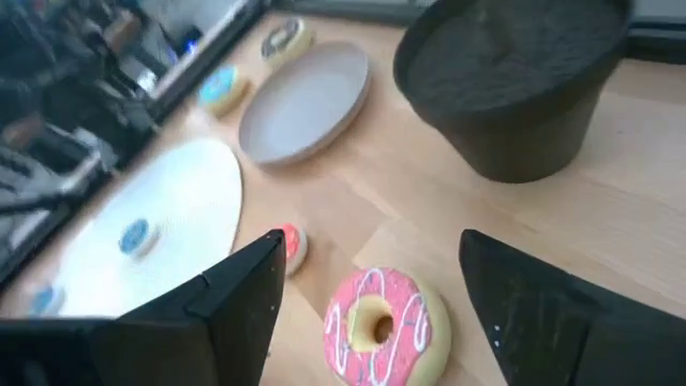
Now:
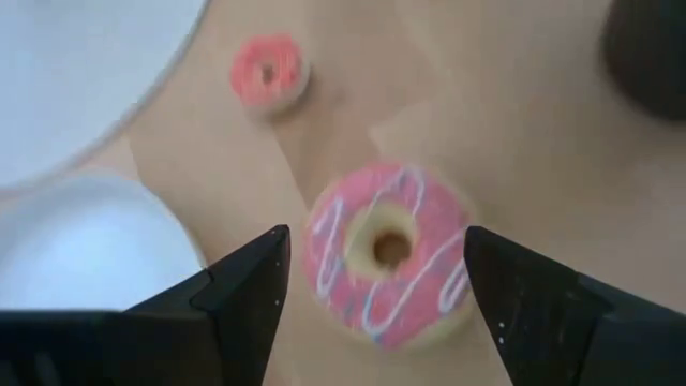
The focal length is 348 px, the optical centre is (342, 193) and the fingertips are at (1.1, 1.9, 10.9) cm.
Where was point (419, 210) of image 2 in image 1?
[385, 291]
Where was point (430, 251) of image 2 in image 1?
[400, 313]
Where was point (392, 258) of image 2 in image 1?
[388, 336]
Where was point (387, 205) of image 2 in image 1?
[366, 296]
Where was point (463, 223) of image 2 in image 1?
[414, 288]
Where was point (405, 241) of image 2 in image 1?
[388, 319]
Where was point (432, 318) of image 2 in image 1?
[414, 359]
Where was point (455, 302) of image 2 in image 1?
[425, 340]
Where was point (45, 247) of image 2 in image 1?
out of view
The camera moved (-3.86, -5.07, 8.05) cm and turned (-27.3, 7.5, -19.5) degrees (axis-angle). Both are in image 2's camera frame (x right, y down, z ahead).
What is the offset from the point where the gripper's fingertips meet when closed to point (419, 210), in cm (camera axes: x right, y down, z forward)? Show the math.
Same point in image 1: (385, 291)
Lens distortion: small
With the camera's turn undone = (385, 291) rotated by (27.3, -7.5, 19.5) degrees = (333, 125)
Shift in x = 333 - 419 = -86 px
Pixels from centre = 333 - 342 = -9 px
Depth = (focal length × move right - pixels from centre × move ahead) / shift = (348 × (-3.86) - (-9) × 8.05) / (-86) = (-1343.28 - (-72.45)) / (-86) = -1270.83 / (-86) = 14.8 cm
Right of the camera = (x - centre x) × depth / focal length = (419 - 342) × 14.8 / 348 = 3.3 cm
Down from the camera = (y - centre y) × depth / focal length = (210 - 193) × 14.8 / 348 = 0.7 cm
From the fingertips = (right, down, depth) - fingertips = (3.3, 0.7, 14.8) - (1.1, 1.9, 10.9) = (2.2, -1.2, 3.9) cm
Between the fingers? no
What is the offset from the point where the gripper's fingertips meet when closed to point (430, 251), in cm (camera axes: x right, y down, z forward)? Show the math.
Same point in image 1: (400, 313)
Lens distortion: small
With the camera's turn undone = (400, 313) rotated by (27.3, -7.5, 19.5) degrees = (339, 149)
Shift in y = 149 - 251 = -102 px
Pixels from centre = 149 - 193 = -44 px
Depth = (focal length × move down - pixels from centre × move ahead) / shift = (348 × (-5.07) - (-44) × 8.05) / (-102) = (-1764.36 - (-354.2)) / (-102) = -1410.16 / (-102) = 13.8 cm
Right of the camera = (x - centre x) × depth / focal length = (430 - 342) × 13.8 / 348 = 3.5 cm
Down from the camera = (y - centre y) × depth / focal length = (251 - 193) × 13.8 / 348 = 2.3 cm
From the fingertips = (right, down, depth) - fingertips = (3.5, 2.3, 13.8) - (1.1, 1.9, 10.9) = (2.4, 0.4, 2.9) cm
Between the fingers? no
